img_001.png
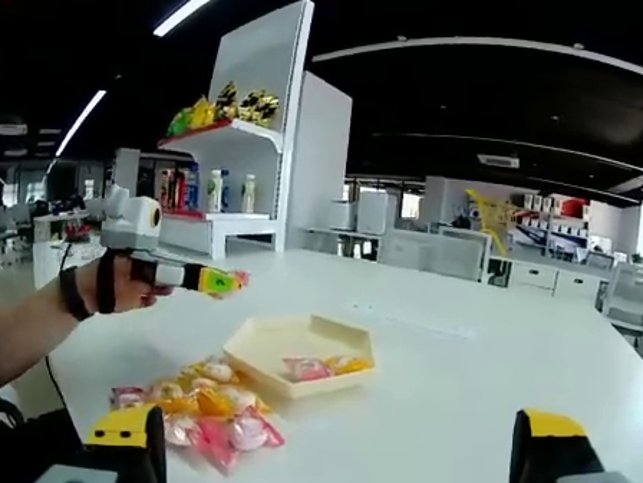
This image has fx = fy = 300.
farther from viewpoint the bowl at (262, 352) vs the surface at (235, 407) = The bowl at (262, 352)
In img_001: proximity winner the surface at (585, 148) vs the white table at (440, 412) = The white table at (440, 412)
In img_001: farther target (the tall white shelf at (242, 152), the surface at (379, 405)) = The tall white shelf at (242, 152)
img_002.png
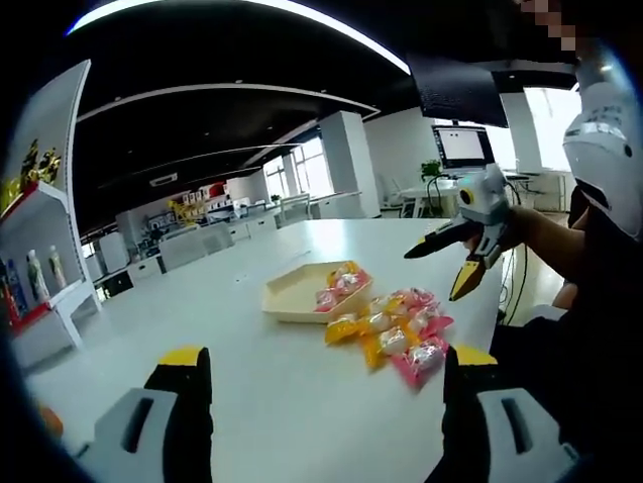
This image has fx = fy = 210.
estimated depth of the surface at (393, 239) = 65 cm
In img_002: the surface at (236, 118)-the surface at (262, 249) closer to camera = The surface at (262, 249)
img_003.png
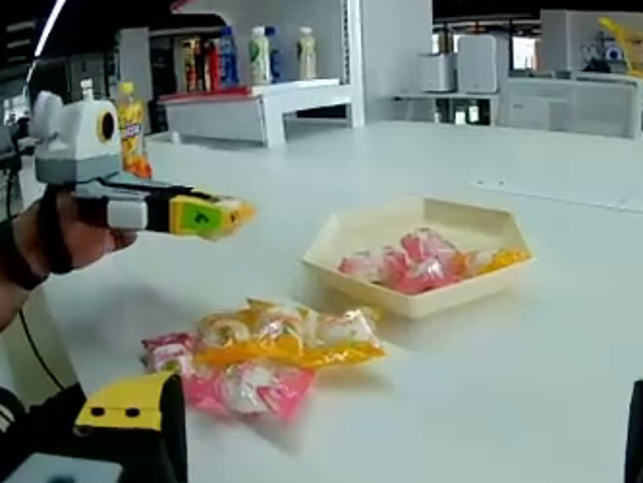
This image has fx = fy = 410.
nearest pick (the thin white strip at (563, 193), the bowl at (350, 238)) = The bowl
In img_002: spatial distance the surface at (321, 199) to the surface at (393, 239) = 279 cm
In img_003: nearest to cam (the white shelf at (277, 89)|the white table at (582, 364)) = The white table
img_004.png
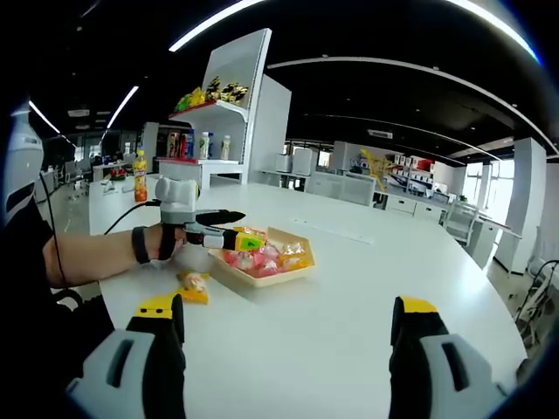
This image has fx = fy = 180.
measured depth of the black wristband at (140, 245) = 23 cm
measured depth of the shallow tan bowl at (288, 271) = 28 cm
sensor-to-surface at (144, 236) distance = 24 cm
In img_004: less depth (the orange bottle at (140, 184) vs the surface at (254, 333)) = The surface at (254, 333)
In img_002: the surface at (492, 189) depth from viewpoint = 22 cm
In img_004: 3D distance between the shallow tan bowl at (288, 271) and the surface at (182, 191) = 21 cm
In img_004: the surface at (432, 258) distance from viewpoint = 42 cm
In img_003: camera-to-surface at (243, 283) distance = 40 cm
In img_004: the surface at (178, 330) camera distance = 7 cm
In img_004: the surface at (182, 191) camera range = 25 cm
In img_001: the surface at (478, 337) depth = 52 cm
